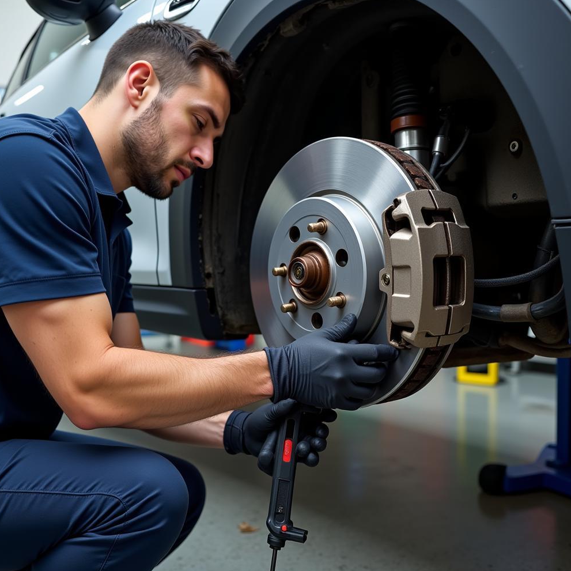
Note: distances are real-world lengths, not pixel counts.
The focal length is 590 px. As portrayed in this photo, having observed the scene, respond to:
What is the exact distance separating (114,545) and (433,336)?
0.44 meters

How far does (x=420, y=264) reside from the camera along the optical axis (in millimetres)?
639

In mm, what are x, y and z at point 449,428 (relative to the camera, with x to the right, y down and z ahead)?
(539, 468, 1948)

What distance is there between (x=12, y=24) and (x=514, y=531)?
607 centimetres

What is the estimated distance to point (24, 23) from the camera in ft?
18.2

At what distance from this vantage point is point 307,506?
4.27 ft

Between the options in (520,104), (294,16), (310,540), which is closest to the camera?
(520,104)

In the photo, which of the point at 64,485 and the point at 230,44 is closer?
the point at 64,485

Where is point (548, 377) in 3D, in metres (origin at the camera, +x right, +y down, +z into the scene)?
(1.26, 0.44, 2.86)

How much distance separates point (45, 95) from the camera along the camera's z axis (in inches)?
63.7

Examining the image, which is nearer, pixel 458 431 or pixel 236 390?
pixel 236 390

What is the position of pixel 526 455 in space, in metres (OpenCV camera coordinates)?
(0.69, 0.49, 1.70)

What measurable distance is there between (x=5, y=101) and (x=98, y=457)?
1.93 meters

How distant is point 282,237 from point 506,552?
735 mm

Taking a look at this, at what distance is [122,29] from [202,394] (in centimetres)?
89

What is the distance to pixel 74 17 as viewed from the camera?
126cm

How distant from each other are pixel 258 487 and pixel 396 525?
37 centimetres

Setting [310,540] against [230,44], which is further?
[310,540]

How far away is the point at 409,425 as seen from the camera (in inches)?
78.4

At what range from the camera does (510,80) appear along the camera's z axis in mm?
598

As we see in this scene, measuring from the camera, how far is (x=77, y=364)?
662mm

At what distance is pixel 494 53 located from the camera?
609 mm

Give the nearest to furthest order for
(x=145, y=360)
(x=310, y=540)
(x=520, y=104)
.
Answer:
1. (x=520, y=104)
2. (x=145, y=360)
3. (x=310, y=540)
